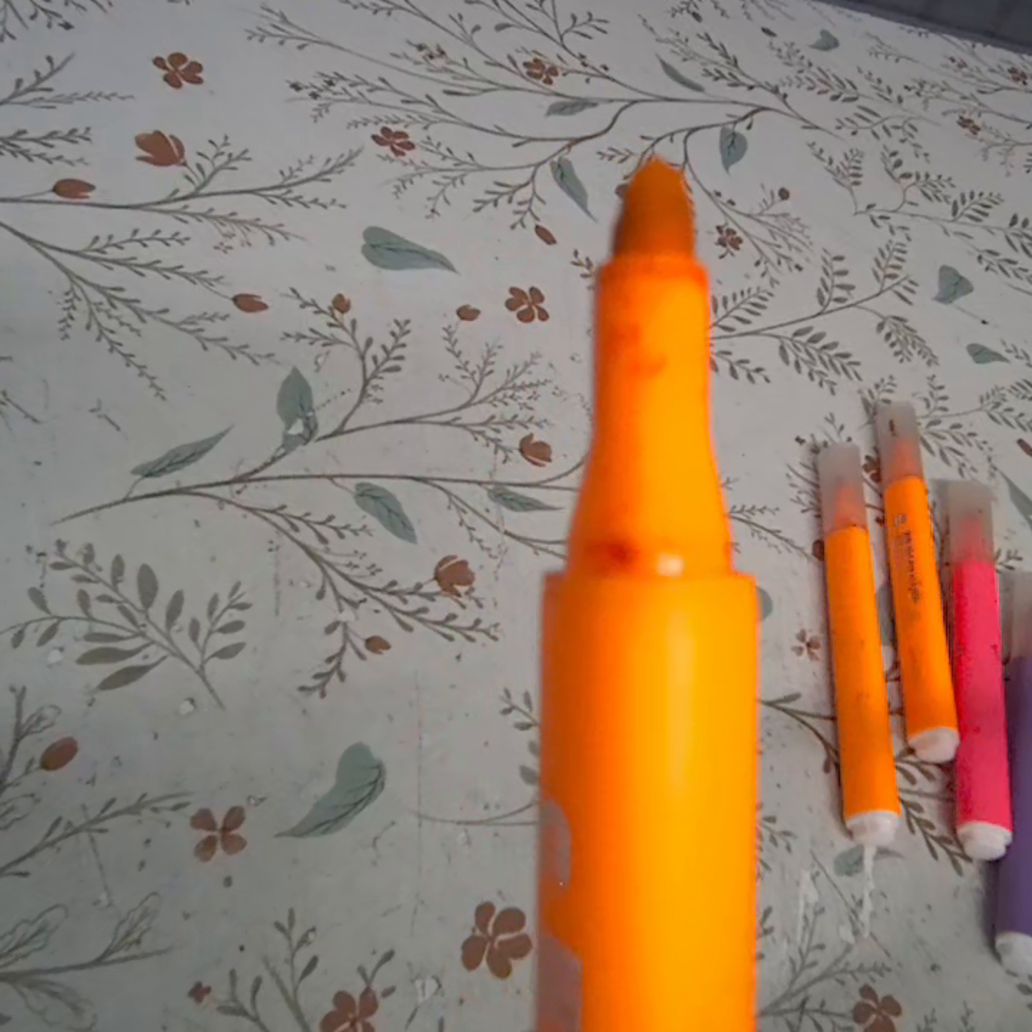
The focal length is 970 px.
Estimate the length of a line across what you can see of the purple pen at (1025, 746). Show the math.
Physical size ~ 13.3 cm
Edge pixels: (1023, 975), (1028, 574)
Apparent size = sqrt((1028 - 1023)**2 + (975 - 574)**2) = 401 px
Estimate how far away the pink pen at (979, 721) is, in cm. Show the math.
Physical size ~ 13.1 cm
Edge pixels: (969, 484), (985, 859)
Apparent size = sqrt((985 - 969)**2 + (859 - 484)**2) = 375 px
Distance = focal length * physical size / apparent size = 970 * 13.1 / 375 = 33.9 cm
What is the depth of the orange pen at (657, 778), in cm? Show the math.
Physical size ~ 1.4 cm
Edge pixels: (540, 777), (755, 780)
Apparent size = sqrt((755 - 540)**2 + (780 - 777)**2) = 215 px
Distance = focal length * physical size / apparent size = 970 * 1.4 / 215 = 6.3 cm
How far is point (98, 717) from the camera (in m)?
0.223
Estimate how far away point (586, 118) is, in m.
0.410
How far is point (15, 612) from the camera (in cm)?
22.8
